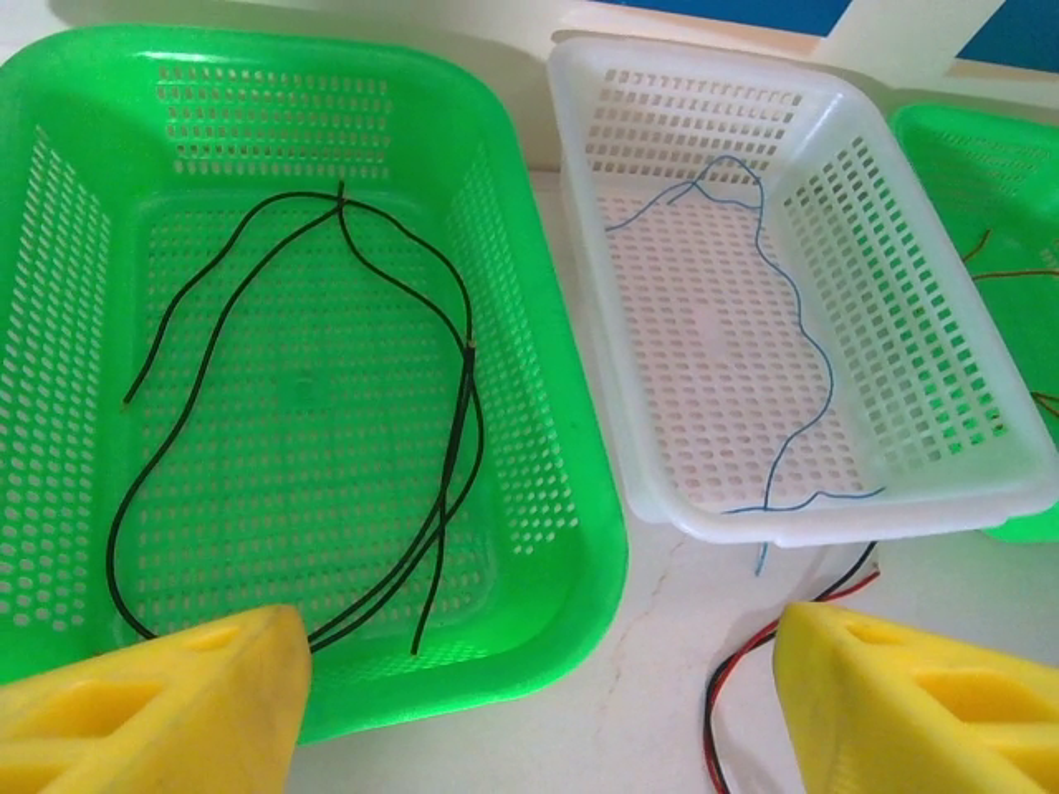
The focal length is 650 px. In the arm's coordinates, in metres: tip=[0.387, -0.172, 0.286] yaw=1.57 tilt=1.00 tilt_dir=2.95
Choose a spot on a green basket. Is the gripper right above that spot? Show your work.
Green basket: at (100, 100)
Spot straight below the gripper: (416, 720)
Error right in the picture ≈ -0.197 m
Error up in the picture ≈ 0.306 m
Picture right, in the arm's axes = (cos(yaw), sin(yaw)) = (cos(1.57), sin(1.57)) = (0.001, 1.000)
Picture up, in the arm's axes = (-sin(yaw), cos(yaw)) = (-1.000, 0.001)
Move = error right × picture right + error up × picture up = -0.197 × (0.001, 1.000) + 0.306 × (-1.000, 0.001) = (-0.306, -0.197) m
New position = tip + move = (0.387, -0.172) + (-0.306, -0.197) = (0.081, -0.369) m
Length of the move = √((-0.306)² + (-0.197)²) = 0.364 m
Lined up (within 0.02 m)? 0.364 ≥ 0.02, so no
